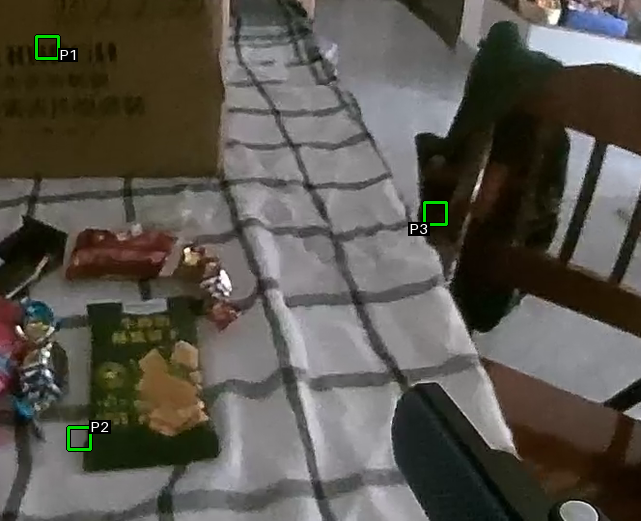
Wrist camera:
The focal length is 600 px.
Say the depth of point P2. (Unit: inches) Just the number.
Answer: 8.7
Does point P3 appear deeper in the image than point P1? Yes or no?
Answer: Yes.
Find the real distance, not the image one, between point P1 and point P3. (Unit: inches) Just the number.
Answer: 13.5
